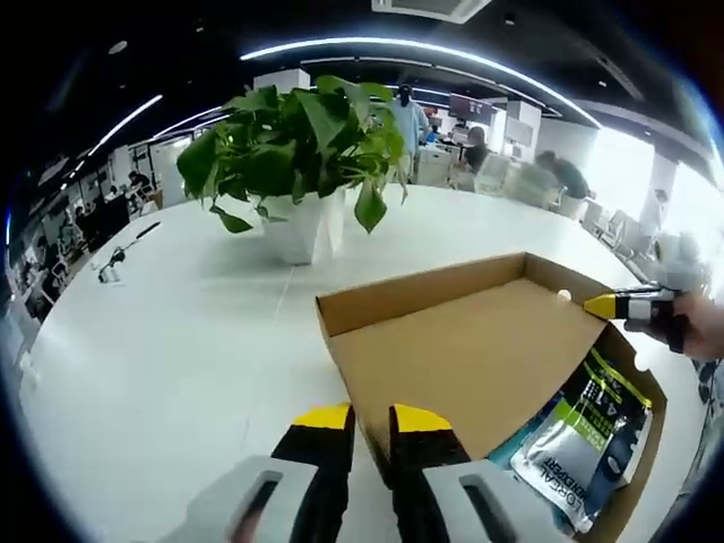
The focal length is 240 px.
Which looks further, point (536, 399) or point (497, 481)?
point (536, 399)

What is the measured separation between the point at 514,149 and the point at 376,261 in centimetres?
358.4

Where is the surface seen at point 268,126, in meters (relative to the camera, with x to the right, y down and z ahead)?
(-0.123, -0.198, 0.209)

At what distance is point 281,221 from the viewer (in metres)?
0.30

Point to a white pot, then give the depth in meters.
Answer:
(303, 231), 0.333 meters

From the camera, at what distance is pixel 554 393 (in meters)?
0.12

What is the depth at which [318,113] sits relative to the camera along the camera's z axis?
7.14 inches

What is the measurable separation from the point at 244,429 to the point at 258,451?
0.03 m

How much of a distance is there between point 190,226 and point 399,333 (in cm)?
69.6

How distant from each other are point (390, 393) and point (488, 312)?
0.13 m

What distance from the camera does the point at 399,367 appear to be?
0.537 ft

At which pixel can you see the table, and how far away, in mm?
(170, 339), 241 mm

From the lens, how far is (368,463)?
0.17 meters

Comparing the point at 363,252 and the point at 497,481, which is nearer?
the point at 497,481

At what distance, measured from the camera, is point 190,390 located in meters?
0.19

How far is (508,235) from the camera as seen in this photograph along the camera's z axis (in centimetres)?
53.6

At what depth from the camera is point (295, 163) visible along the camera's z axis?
230mm

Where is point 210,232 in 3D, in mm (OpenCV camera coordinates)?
(-414, -158, 491)
